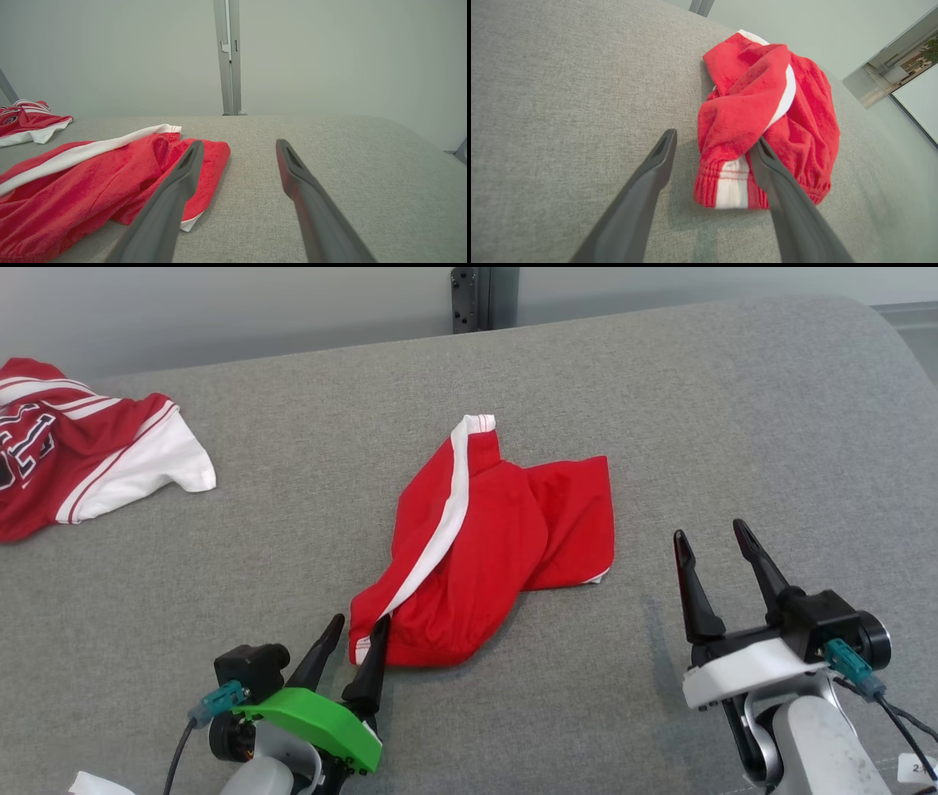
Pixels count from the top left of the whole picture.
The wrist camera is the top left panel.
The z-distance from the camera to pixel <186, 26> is 58.5 centimetres.
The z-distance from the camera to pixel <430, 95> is 61.8 centimetres.
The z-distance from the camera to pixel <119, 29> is 60.3 centimetres.
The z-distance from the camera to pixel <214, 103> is 71.9 centimetres.
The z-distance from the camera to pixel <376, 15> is 52.4 centimetres.
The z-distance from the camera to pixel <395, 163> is 26.4 centimetres.
